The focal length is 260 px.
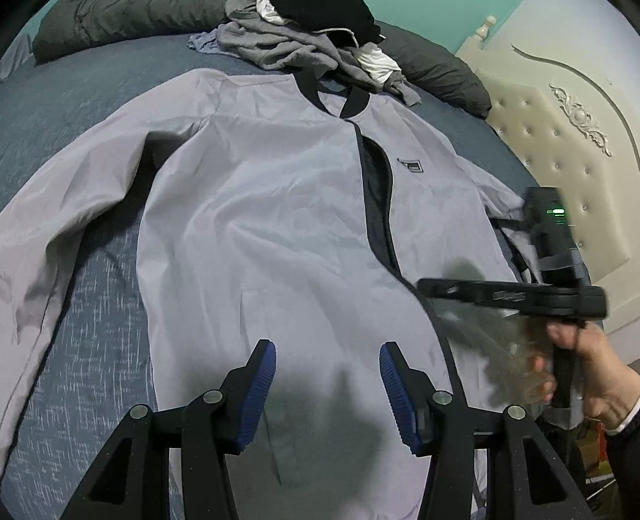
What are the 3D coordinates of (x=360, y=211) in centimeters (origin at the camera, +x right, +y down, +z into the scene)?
(4.3, -5.3, 28.1)

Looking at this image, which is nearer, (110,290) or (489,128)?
(110,290)

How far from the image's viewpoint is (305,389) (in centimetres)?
16.6

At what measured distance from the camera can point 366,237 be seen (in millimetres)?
266

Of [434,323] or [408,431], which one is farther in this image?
[434,323]

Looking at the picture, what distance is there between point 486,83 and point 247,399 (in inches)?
55.52

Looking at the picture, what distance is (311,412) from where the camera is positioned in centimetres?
16.1

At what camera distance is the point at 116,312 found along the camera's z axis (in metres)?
0.150

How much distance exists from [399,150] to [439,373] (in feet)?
1.130

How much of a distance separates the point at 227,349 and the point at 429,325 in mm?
177

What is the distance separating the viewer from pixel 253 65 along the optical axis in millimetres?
431

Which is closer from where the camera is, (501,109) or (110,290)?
(110,290)

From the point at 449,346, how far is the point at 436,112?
31.28 inches

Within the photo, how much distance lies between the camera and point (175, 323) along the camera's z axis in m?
0.140

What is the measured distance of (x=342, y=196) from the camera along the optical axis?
279 mm

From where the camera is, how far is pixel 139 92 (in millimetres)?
271

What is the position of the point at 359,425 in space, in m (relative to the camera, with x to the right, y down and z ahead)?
(0.028, 0.119, 0.161)

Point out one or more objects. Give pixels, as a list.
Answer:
- teal wall (433, 16)
- bed (70, 100)
